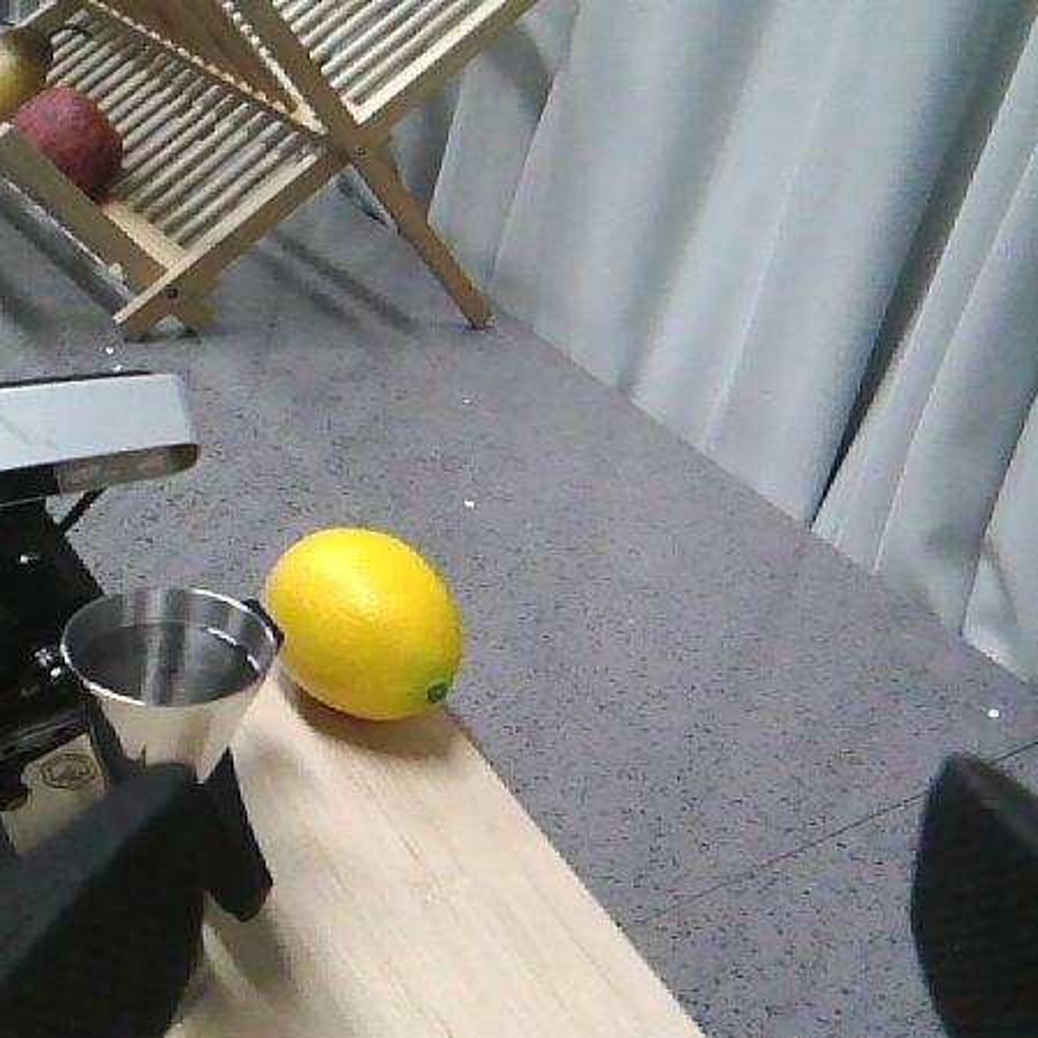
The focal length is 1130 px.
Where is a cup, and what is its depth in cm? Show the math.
Location: (169, 664)
Edge pixels: (70, 617), (244, 712)
Size in pixels = sqrt((244 - 70)^2 + (712 - 617)^2) = 198 px
Physical size: about 4.4 cm
Distance from the camera = focal length * physical size / size in pixels = 1130 * 4.4 / 198 = 25.1 cm
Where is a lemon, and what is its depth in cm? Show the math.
Location: (359, 602)
Edge pixels: (338, 528), (393, 717)
Size in pixels = sqrt((393 - 338)^2 + (717 - 528)^2) = 197 px
Physical size: about 7.5 cm
Distance from the camera = focal length * physical size / size in pixels = 1130 * 7.5 / 197 = 43.0 cm
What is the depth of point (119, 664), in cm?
26.1
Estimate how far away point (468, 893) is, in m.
0.374
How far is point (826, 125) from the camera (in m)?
0.681
